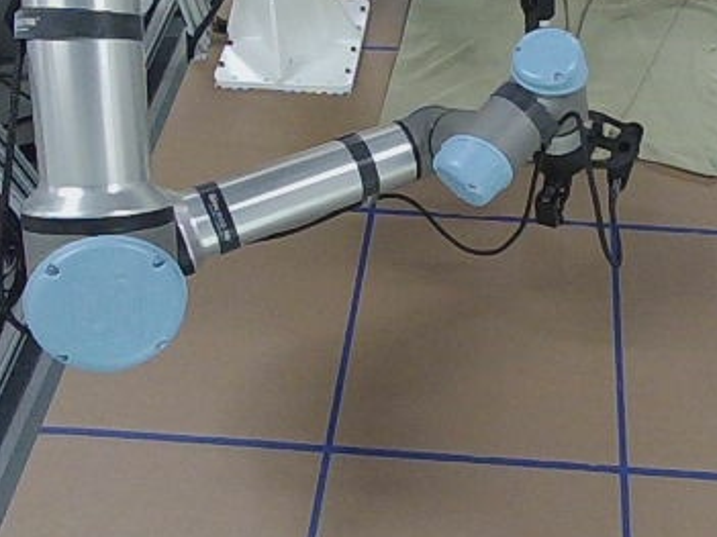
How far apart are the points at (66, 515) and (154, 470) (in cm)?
11.4
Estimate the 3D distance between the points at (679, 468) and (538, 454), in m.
0.188
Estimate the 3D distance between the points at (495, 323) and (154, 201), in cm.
61.0
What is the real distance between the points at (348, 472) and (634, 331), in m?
0.457
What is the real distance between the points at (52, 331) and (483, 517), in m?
0.591
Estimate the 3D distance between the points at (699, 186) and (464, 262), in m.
0.428
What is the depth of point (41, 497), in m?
0.982
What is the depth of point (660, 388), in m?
1.070
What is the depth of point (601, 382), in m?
1.073
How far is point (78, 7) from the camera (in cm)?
56.4
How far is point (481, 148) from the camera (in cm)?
75.4
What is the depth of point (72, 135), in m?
0.582
